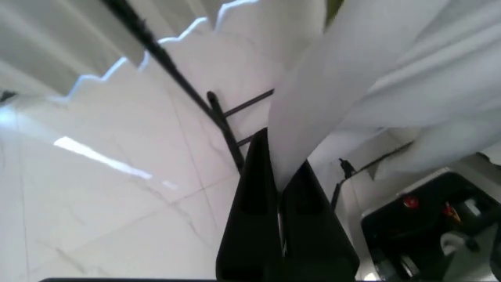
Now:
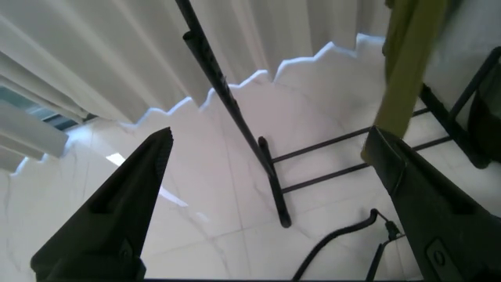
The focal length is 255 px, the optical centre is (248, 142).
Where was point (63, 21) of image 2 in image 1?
out of view
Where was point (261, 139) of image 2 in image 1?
[209, 93]
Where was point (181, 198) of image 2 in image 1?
[134, 168]
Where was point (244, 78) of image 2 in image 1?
[183, 29]
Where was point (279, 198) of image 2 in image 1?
[235, 152]
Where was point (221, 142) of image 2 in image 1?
[168, 103]
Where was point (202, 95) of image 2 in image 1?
[138, 54]
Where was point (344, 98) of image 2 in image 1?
[290, 40]
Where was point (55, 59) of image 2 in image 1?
out of view
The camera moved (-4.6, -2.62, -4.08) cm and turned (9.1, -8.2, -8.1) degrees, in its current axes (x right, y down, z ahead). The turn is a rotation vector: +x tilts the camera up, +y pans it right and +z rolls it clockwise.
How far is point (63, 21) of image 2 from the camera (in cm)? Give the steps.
Same point in image 1: out of view, so can't triangulate
Depth by eye: about 96.5 cm
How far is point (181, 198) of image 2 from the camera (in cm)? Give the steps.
Same point in image 1: (134, 168)
Lens distortion: small
With the camera's turn undone = (134, 168) rotated by (-9.1, 8.2, 8.1) degrees = (168, 194)
Shift in x = 168 - 181 = -13 px
Pixels from centre = 168 - 248 = -80 px
Depth = (focal length * move right - pixels from centre * move ahead) / shift = (255 * (-4.6) - (-80) * (-4.08)) / (-13) = (-1173 - 326.4) / (-13) = -1499.4 / (-13) = 115.3 cm
